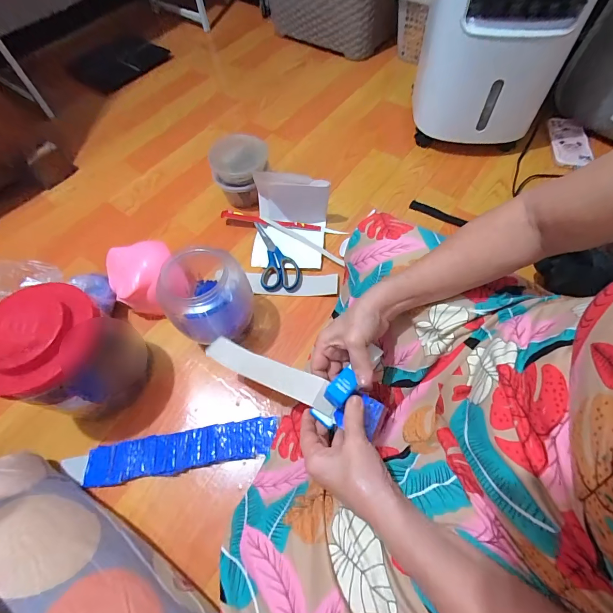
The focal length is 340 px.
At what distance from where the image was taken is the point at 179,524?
472 mm

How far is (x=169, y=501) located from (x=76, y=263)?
55.8 centimetres

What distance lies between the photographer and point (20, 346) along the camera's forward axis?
15.58 inches

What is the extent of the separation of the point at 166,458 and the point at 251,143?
1.876 feet

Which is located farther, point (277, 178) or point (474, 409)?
point (277, 178)

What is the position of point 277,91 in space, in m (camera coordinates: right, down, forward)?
(-0.081, -0.628, 0.968)

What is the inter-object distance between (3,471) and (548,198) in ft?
2.232

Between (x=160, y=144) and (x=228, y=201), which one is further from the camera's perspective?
(x=160, y=144)

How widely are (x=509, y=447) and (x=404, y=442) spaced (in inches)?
5.74

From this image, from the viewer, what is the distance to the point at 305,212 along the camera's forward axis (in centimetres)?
65.2

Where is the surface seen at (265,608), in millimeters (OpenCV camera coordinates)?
(-36, 273, 319)

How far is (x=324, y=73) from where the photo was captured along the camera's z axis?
0.979m

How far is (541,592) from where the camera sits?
0.265 meters

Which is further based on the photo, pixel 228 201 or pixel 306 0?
pixel 306 0

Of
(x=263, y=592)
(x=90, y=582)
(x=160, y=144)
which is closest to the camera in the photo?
(x=263, y=592)

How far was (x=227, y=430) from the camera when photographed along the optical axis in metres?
0.505

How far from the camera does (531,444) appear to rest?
0.915ft

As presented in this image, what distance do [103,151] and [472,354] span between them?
0.919 meters

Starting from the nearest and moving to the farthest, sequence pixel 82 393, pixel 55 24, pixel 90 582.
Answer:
pixel 90 582 < pixel 82 393 < pixel 55 24

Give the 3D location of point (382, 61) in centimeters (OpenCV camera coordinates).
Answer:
(22.2, -71.0, 94.3)

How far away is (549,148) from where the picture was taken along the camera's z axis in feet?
2.374

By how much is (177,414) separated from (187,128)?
730mm

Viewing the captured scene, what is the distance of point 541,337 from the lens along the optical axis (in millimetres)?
319
